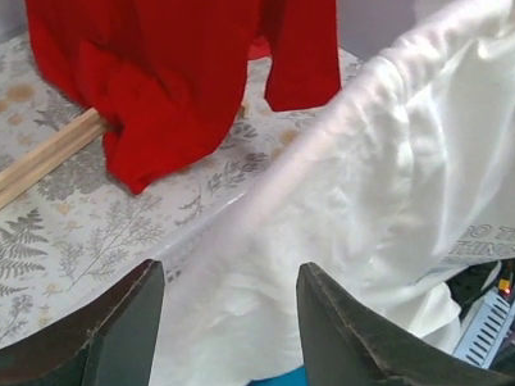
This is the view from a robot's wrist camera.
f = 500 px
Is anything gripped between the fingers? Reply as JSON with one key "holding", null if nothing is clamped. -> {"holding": null}
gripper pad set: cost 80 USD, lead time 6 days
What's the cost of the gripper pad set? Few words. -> 80 USD
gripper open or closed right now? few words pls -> Open, fingers apart
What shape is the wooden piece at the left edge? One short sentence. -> It's a long, straight, narrow strip.
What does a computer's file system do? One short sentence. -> It organizes how files are stored and found on a drive.
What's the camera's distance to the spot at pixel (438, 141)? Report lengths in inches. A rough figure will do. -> 8 inches
